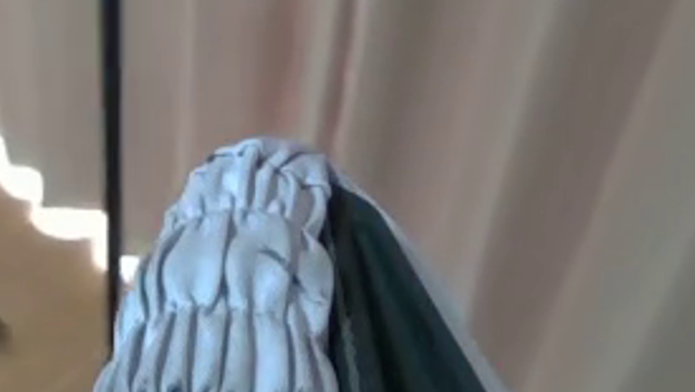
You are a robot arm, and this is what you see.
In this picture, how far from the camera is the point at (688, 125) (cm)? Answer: 74.4 centimetres.
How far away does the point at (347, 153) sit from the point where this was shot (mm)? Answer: 898 millimetres.
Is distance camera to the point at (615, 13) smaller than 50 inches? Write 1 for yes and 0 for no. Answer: 1
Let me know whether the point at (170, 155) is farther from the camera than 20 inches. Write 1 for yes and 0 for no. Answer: 1
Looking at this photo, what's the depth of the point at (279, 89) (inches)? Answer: 36.4 inches.
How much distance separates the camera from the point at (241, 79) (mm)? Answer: 918 millimetres.
